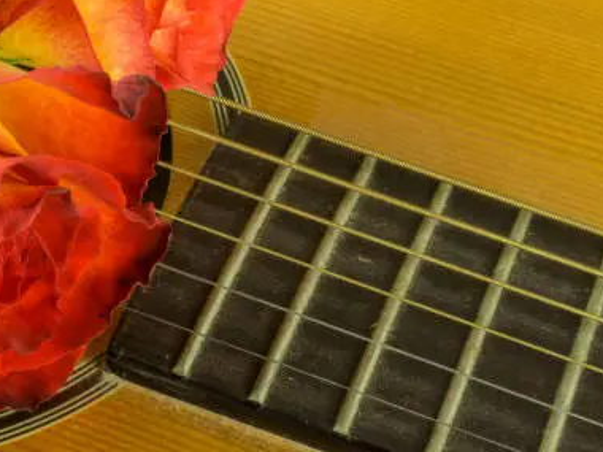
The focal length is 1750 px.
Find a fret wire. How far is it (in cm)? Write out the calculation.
Position in the image: (389, 313)
Opposite edges: (341, 433), (446, 183)
Size in the image = sqrt((446 - 341)^2 + (433 - 183)^2) = 271 px
Physical size: about 5.9 cm
Distance = focal length * physical size / size in the image = 1750 * 5.9 / 271 = 38.1 cm
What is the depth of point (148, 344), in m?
0.38
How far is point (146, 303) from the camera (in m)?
0.38
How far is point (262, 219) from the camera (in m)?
0.40
